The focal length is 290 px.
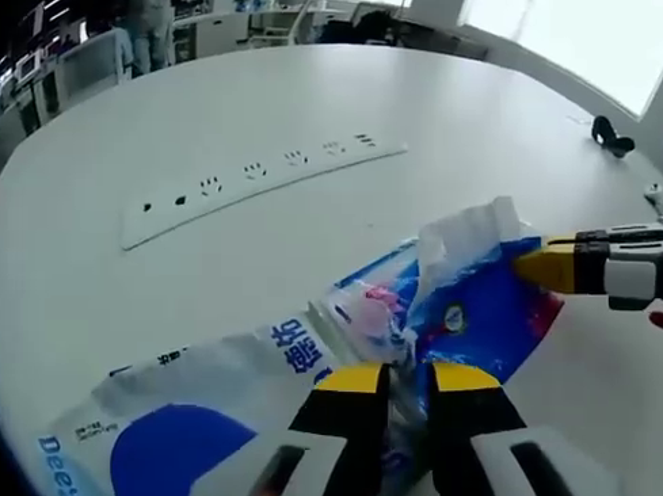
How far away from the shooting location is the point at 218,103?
35.1 centimetres

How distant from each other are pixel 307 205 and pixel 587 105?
220.9 centimetres

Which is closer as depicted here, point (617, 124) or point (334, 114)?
point (334, 114)

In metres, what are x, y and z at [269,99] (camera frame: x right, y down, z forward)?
(-0.098, -0.205, 0.362)

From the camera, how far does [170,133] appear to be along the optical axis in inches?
11.52

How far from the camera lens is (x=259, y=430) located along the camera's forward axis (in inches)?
4.28

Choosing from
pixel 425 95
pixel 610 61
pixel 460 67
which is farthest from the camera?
pixel 610 61

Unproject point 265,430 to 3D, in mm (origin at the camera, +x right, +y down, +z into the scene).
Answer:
(-35, 81, 109)

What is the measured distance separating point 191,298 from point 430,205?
0.20 metres

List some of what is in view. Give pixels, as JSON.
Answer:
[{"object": "white table", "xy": [140, 274]}]

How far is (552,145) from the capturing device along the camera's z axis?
0.40m

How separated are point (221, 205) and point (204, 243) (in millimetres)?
40

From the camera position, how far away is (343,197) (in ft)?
0.76

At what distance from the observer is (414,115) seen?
0.36m

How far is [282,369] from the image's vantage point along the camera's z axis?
0.418 ft

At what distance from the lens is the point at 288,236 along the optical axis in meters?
0.20

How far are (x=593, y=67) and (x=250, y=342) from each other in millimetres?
2383

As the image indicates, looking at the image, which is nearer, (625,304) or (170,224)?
(625,304)
